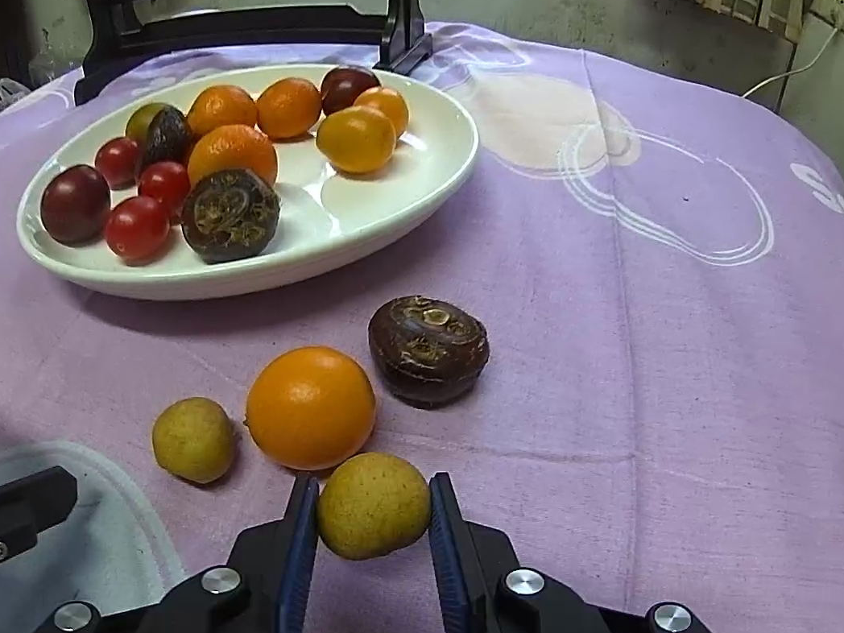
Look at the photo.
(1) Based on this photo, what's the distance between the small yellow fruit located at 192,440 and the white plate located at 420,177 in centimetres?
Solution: 17.9 cm
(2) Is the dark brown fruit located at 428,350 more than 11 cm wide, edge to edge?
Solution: no
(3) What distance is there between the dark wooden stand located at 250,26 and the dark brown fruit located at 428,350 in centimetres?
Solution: 42.6 cm
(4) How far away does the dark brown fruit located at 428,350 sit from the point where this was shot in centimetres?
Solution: 16.1 cm
